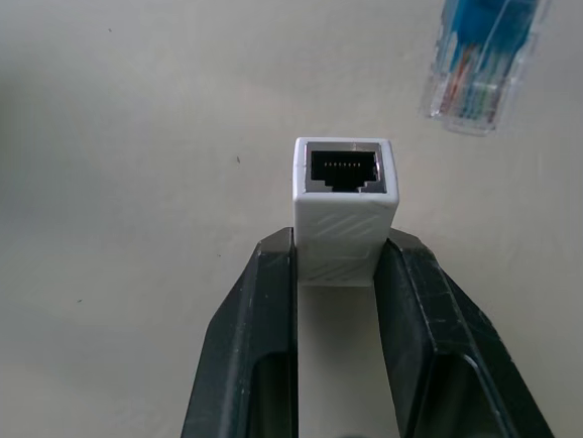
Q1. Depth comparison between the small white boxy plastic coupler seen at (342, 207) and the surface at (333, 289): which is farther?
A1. the surface at (333, 289)

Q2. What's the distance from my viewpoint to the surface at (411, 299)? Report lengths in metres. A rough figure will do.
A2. 0.07 m from the camera.

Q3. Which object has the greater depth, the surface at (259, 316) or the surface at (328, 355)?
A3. I'd go with the surface at (328, 355).

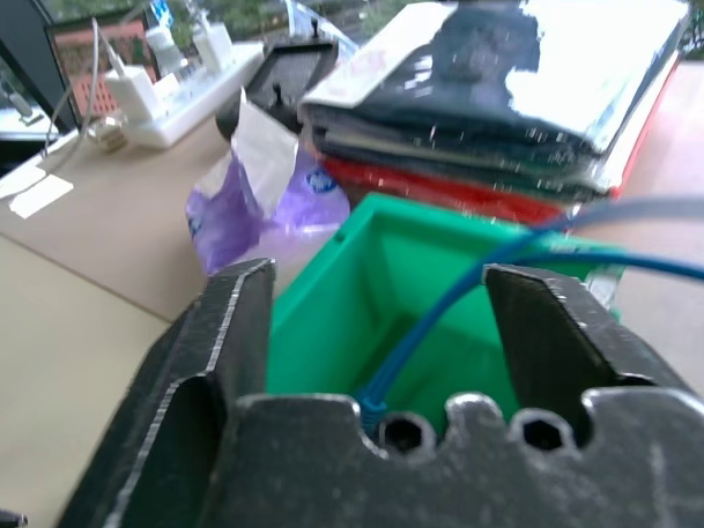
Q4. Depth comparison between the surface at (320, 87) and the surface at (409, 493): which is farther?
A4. the surface at (320, 87)

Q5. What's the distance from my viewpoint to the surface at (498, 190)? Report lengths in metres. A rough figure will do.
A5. 0.28 m from the camera.

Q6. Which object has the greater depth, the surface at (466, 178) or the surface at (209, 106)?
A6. I'd go with the surface at (209, 106).

